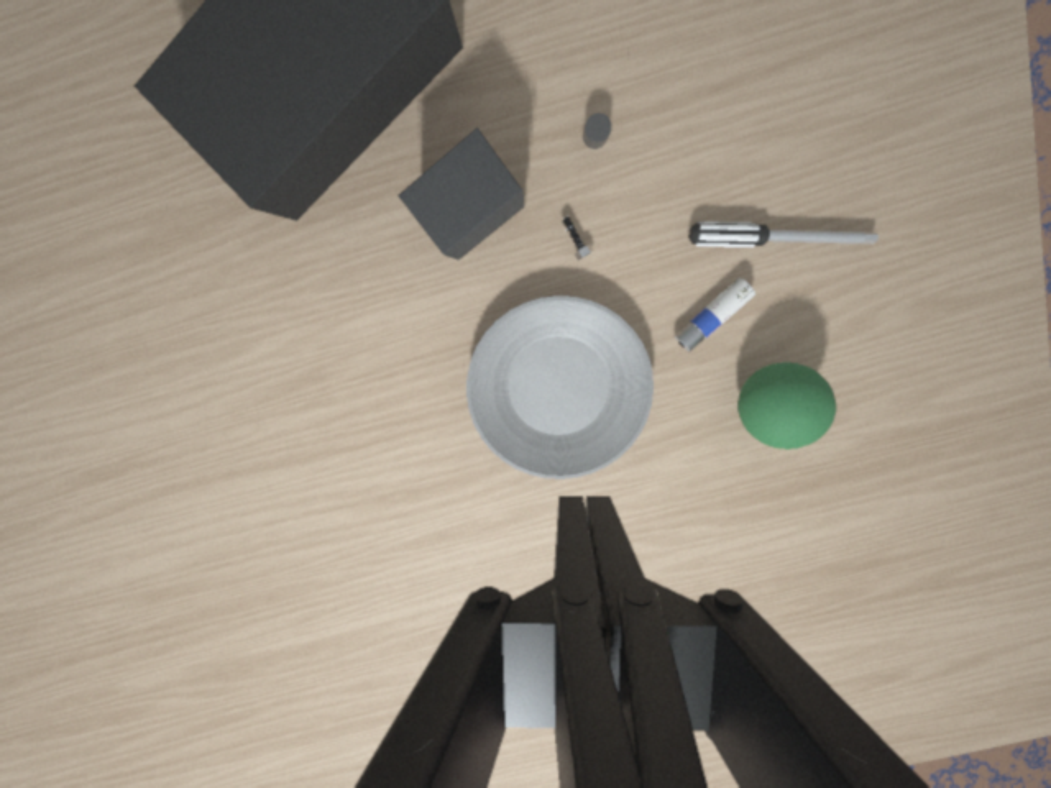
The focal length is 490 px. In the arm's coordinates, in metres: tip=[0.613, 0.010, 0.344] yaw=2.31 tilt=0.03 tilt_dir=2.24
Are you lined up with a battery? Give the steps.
Battery: at (715, 314)
Spot straight below the gripper: (549, 367)
Gap right in the picture ≈ 0.127 m
Gap up in the picture ≈ 0.041 m
Picture right, in the arm's axes = (cos(yaw), sin(yaw)) = (cos(2.31), sin(2.31)) = (-0.674, 0.739)
Picture up, in the arm's axes = (-sin(yaw), cos(yaw)) = (-0.739, -0.674)
Move = gap right × picture right + gap up × picture up = 0.127 × (-0.674, 0.739) + 0.041 × (-0.739, -0.674) = (-0.116, 0.066) m
Goal = tip + move = (0.613, 0.010) + (-0.116, 0.066) = (0.497, 0.076) m
Length of the move = √((-0.116)² + 0.066²) = 0.133 m
Lined up (within 0.02 m)? 0.133 ≥ 0.02, so no
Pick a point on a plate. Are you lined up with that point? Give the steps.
Plate: at (560, 388)
Spot straight below the gripper: (549, 367)
Gap right in the picture ≈ 0.009 m
Gap up in the picture ≈ -0.017 m
Picture right, in the arm's axes = (cos(yaw), sin(yaw)) = (cos(2.31), sin(2.31)) = (-0.674, 0.739)
Picture up, in the arm's axes = (-sin(yaw), cos(yaw)) = (-0.739, -0.674)
Move = gap right × picture right + gap up × picture up = 0.009 × (-0.674, 0.739) + (-0.017) × (-0.739, -0.674) = (0.006, 0.018) m
Goal = tip + move = (0.613, 0.010) + (0.006, 0.018) = (0.619, 0.028) m
Length of the move = √(0.006² + 0.018²) = 0.019 m
Lined up (within 0.02 m)? 0.019 < 0.02, so yes
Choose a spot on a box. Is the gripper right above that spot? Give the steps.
Box: at (296, 87)
Spot straight below the gripper: (549, 367)
Gap right in the picture ≈ -0.157 m
Gap up in the picture ≈ 0.187 m
Picture right, in the arm's axes = (cos(yaw), sin(yaw)) = (cos(2.31), sin(2.31)) = (-0.674, 0.739)
Picture up, in the arm's axes = (-sin(yaw), cos(yaw)) = (-0.739, -0.674)
Move = gap right × picture right + gap up × picture up = -0.157 × (-0.674, 0.739) + 0.187 × (-0.739, -0.674) = (-0.032, -0.242) m
Goal = tip + move = (0.613, 0.010) + (-0.032, -0.242) = (0.581, -0.232) m
Length of the move = √((-0.032)² + (-0.242)²) = 0.244 m
Lined up (within 0.02 m)? 0.244 ≥ 0.02, so no
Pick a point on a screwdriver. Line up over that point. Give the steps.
Screwdriver: at (764, 235)
Spot straight below the gripper: (549, 367)
Gap right in the picture ≈ 0.160 m
Gap up in the picture ≈ 0.099 m
Picture right, in the arm's axes = (cos(yaw), sin(yaw)) = (cos(2.31), sin(2.31)) = (-0.674, 0.739)
Picture up, in the arm's axes = (-sin(yaw), cos(yaw)) = (-0.739, -0.674)
Move = gap right × picture right + gap up × picture up = 0.160 × (-0.674, 0.739) + 0.099 × (-0.739, -0.674) = (-0.181, 0.052) m
Goal = tip + move = (0.613, 0.010) + (-0.181, 0.052) = (0.432, 0.062) m
Length of the move = √((-0.181)² + 0.052²) = 0.188 m
Already lined up (within 0.02 m)? 0.188 ≥ 0.02, so no
